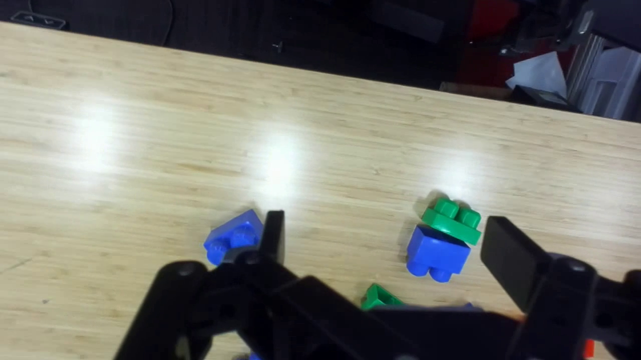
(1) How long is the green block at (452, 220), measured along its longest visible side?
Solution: 5.9 centimetres.
